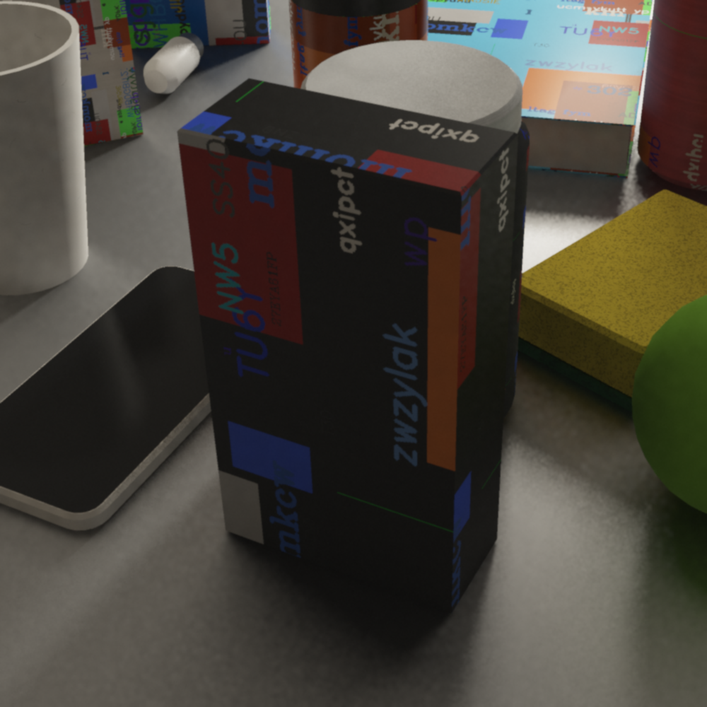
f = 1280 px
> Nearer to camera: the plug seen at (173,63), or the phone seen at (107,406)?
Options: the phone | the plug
the phone
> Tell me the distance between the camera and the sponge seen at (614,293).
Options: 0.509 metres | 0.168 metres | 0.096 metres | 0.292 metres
0.509 metres
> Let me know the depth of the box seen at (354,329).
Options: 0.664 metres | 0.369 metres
0.369 metres
